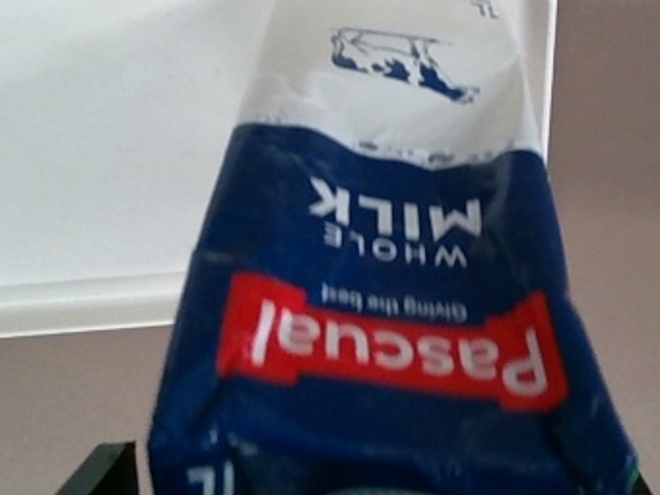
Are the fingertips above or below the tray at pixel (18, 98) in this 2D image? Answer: In the 2D image, the fingertips are below the tray at pixel (18, 98).
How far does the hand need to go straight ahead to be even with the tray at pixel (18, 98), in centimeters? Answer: The tray at pixel (18, 98): 12.4 cm.
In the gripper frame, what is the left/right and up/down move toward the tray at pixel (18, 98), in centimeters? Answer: Shift 13.3 cm left and 7.6 cm up.
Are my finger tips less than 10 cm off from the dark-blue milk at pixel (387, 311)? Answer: yes
